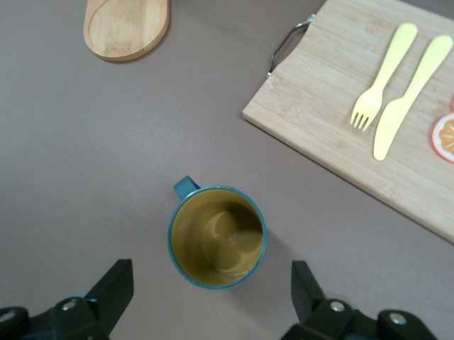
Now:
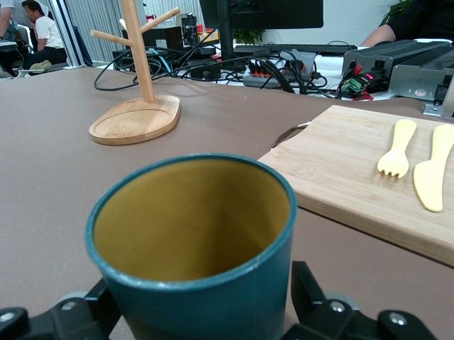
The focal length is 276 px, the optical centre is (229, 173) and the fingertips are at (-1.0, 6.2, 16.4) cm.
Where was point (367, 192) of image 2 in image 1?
[337, 138]
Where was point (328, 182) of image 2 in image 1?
[310, 126]
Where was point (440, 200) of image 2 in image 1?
[386, 149]
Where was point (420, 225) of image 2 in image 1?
[363, 173]
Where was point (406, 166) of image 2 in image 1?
[377, 109]
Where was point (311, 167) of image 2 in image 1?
[299, 106]
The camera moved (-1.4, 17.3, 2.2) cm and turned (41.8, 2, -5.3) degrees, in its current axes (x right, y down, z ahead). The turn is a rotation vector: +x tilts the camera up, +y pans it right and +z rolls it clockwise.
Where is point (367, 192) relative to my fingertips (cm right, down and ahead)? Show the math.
Same point in image 1: (337, 138)
Lens distortion: small
Without the rotation = (337, 138) rotated by (-41.8, -2, 5.3) degrees = (340, 375)
Disparity in y = 375 - 192 = 183 px
Pixels from centre = 375 - 173 = 202 px
Depth = (focal length * move down - pixels from centre * move ahead) / disparity = (276 * 17.3 - 202 * 2.2) / 183 = (4774.8 - 444.4) / 183 = 4330.4 / 183 = 23.7 cm
Right of the camera = (x - centre x) * depth / focal length = (367 - 229) * 23.7 / 276 = 11.8 cm
Down from the camera = (y - centre y) * depth / focal length = (192 - 173) * 23.7 / 276 = 1.6 cm
Offset = (right, down, depth) - fingertips = (11.8, 1.6, 23.7) - (-1.0, 6.2, 16.4) = (12.8, -4.6, 7.3) cm
Would closing now pinch that exact spot? no
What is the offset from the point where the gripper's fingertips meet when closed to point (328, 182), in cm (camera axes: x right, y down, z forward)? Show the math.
Same point in image 1: (310, 126)
Lens distortion: small
Without the rotation = (310, 126) rotated by (-41.8, -2, 5.3) degrees = (306, 355)
Disparity in y = 355 - 182 = 173 px
Pixels from centre = 355 - 173 = 182 px
Depth = (focal length * move down - pixels from centre * move ahead) / disparity = (276 * 17.3 - 182 * 2.2) / 173 = (4774.8 - 400.4) / 173 = 4374.4 / 173 = 25.3 cm
Right of the camera = (x - centre x) * depth / focal length = (328 - 229) * 25.3 / 276 = 9.1 cm
Down from the camera = (y - centre y) * depth / focal length = (182 - 173) * 25.3 / 276 = 0.8 cm
Offset = (right, down, depth) - fingertips = (9.1, 0.8, 25.3) - (-1.0, 6.2, 16.4) = (10.1, -5.4, 8.9) cm
Would closing now pinch that exact spot? no
